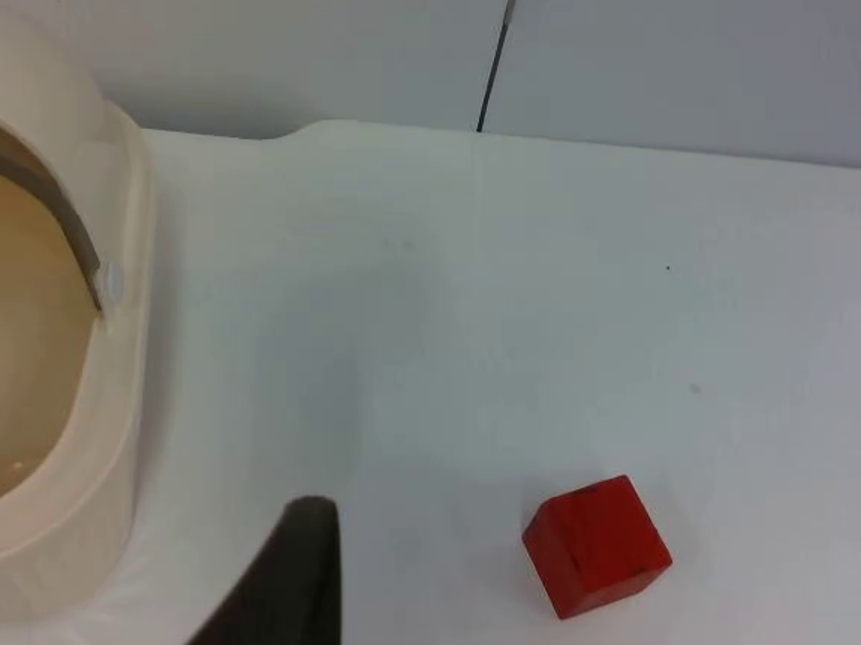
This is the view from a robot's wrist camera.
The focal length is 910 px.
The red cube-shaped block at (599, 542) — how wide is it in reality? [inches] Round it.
3
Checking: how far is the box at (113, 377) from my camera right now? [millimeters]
380
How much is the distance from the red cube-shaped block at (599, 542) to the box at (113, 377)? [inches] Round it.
10
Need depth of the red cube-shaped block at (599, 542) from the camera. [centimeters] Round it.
45
